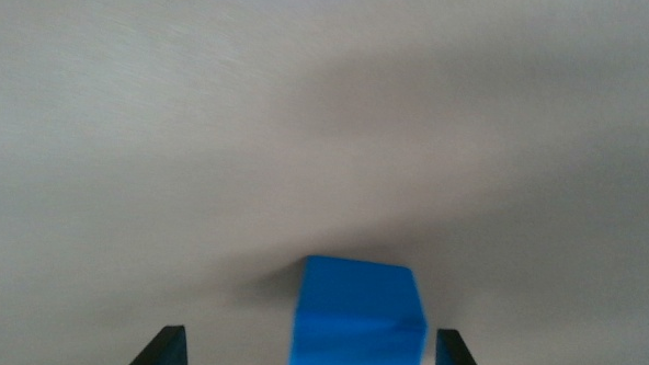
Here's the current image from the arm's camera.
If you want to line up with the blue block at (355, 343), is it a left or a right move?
right
